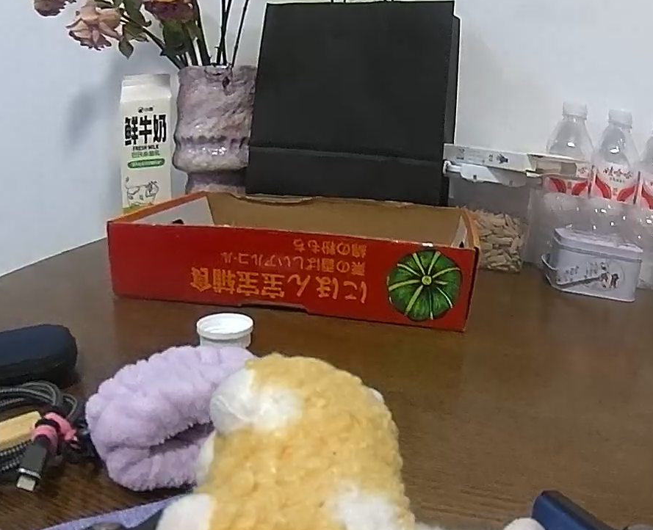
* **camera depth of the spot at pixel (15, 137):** 39 inches
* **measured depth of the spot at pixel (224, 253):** 18 inches
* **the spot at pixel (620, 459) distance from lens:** 10 inches
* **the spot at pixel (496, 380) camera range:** 14 inches
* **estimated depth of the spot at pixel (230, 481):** 4 inches
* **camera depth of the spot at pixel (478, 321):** 18 inches
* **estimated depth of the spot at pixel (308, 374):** 5 inches
